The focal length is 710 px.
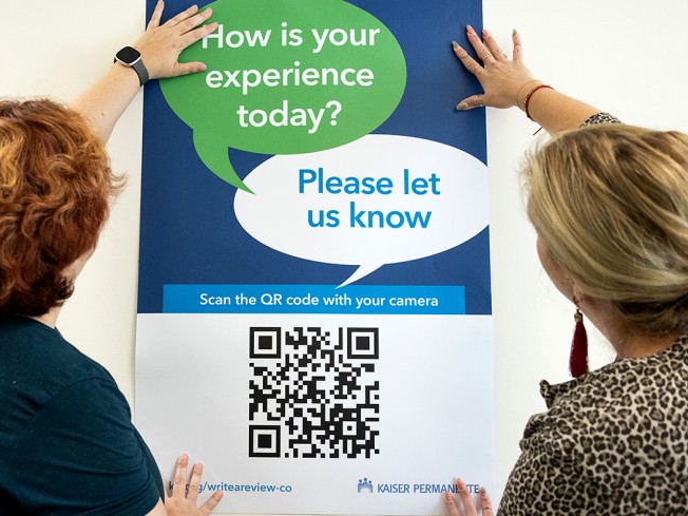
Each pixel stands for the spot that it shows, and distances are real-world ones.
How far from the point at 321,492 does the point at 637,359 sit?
0.78 meters

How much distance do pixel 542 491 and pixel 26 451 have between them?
663mm

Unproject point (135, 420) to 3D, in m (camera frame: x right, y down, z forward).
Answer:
(-0.44, 0.35, 1.49)

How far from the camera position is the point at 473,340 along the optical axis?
4.92 feet

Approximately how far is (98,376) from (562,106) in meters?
1.00

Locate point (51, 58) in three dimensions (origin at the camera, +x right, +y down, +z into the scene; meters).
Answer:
(-0.66, -0.45, 1.57)

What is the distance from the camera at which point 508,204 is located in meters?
1.54

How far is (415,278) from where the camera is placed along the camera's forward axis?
1.51 metres

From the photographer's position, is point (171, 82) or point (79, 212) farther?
point (171, 82)

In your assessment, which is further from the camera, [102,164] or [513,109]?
[513,109]

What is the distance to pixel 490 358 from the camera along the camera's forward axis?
1499 millimetres

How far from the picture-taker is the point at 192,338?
4.92ft

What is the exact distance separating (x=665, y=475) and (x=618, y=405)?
95 mm

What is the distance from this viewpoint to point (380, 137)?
60.3 inches

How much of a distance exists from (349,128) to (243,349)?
0.53 m

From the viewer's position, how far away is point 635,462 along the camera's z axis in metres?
0.89

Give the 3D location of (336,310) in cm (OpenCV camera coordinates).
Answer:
(-2, 11, 150)

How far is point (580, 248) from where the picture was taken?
928mm

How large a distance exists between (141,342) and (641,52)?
126cm

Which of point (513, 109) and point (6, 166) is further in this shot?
point (513, 109)

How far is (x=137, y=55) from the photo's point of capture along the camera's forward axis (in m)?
1.49
